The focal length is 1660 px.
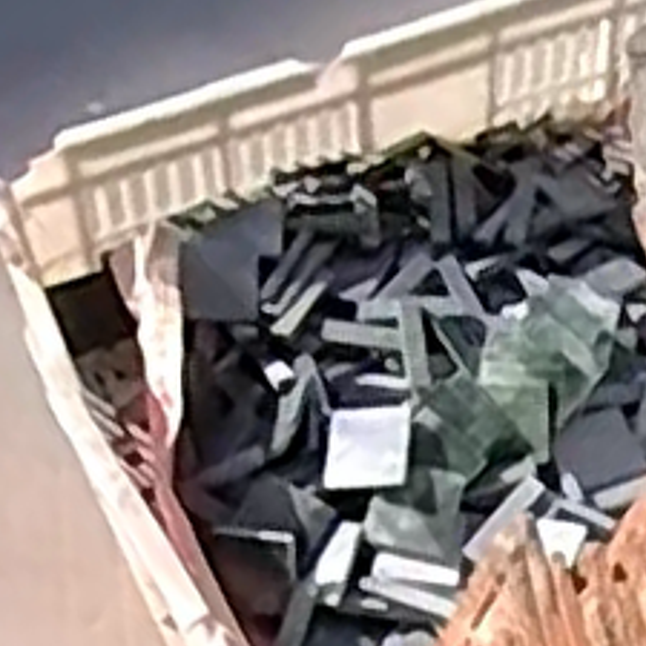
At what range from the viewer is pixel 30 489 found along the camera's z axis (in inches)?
36.51

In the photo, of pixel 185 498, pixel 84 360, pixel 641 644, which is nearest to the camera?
pixel 641 644

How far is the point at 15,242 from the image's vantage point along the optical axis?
871 mm

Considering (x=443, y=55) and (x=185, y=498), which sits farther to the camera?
(x=443, y=55)

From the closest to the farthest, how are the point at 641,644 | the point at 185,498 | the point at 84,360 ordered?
the point at 641,644 → the point at 185,498 → the point at 84,360

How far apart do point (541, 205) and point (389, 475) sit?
0.675 ft

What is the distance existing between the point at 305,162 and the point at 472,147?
11.0 centimetres

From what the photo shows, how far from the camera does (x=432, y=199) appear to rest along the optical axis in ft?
3.200

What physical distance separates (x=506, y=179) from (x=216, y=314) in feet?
0.668

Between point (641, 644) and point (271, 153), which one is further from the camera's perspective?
point (271, 153)

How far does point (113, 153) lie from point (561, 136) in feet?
0.955

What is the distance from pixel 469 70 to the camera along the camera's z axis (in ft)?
3.180

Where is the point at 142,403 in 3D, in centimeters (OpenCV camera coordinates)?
(-9.9, 4.4, 93.0)

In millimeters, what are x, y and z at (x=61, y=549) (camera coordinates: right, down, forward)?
(-141, 123, 917)

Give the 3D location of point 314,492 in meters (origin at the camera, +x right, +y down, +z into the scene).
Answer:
(-0.004, 0.091, 0.892)

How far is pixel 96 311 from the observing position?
942mm

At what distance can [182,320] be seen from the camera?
2.950ft

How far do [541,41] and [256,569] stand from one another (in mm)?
358

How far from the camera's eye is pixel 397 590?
0.881m

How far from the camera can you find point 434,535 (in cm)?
88.3

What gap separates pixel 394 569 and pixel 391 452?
0.206ft

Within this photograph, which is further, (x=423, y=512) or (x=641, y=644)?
(x=423, y=512)

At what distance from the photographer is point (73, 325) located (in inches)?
36.93
